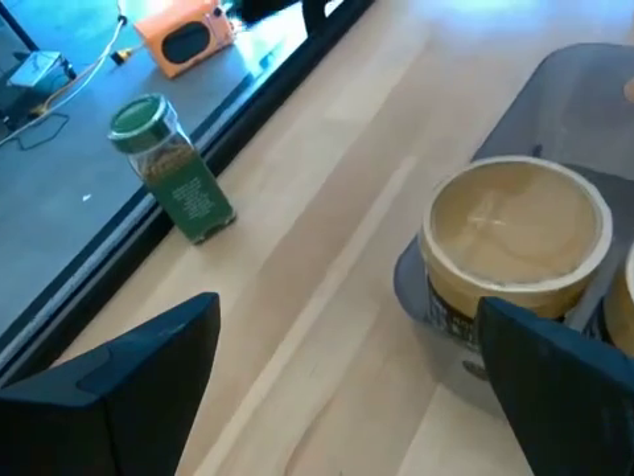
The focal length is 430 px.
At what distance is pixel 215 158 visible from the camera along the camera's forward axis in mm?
375

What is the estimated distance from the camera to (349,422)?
225 millimetres

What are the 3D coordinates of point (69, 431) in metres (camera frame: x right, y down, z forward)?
(-0.033, 0.026, 0.055)

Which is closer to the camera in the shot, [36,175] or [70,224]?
[70,224]

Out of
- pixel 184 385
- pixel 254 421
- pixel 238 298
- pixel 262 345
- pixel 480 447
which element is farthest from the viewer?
pixel 238 298

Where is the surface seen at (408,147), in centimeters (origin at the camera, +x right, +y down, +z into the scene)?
(7.3, -7.2, 34.2)

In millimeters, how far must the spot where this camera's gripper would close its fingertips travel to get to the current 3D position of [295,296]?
175

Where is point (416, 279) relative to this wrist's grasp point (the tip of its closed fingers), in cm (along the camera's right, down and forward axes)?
(3.3, -0.3, 6.8)

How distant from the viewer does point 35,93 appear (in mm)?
2236

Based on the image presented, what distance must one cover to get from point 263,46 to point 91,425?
2282 millimetres

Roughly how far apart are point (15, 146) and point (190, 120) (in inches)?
38.90

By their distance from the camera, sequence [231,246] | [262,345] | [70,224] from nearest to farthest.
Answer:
[262,345] → [231,246] → [70,224]

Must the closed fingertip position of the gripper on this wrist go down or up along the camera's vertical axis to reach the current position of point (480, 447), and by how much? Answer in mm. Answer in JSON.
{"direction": "down", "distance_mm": 80}

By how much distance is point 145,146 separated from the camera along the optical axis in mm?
259

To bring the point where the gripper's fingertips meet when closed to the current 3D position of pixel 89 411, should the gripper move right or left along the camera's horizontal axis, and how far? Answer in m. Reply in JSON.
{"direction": "left", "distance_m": 0.040}

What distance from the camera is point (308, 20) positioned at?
493 mm

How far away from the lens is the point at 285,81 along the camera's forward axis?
16.79 inches

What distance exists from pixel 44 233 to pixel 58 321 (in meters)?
1.573

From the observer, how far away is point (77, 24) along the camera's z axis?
2.751 meters

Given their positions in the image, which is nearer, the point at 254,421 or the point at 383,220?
the point at 254,421

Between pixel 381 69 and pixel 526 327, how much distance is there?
37.6 centimetres

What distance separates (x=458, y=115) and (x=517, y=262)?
0.245 metres

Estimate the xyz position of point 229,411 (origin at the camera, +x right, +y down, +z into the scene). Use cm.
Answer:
(-5.1, 10.1, 24.5)

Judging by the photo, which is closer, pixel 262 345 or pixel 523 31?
pixel 262 345

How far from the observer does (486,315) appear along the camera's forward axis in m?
0.114

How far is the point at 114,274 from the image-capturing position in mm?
320

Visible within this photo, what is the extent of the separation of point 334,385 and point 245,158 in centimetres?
22.6
